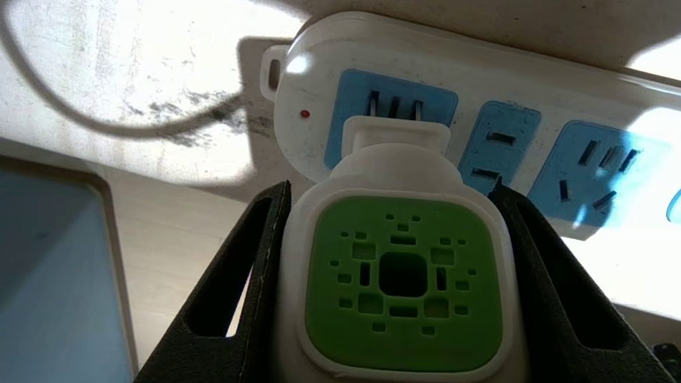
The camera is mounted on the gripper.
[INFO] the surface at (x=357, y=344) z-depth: 7.9 cm.
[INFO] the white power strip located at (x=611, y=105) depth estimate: 16.2 cm.
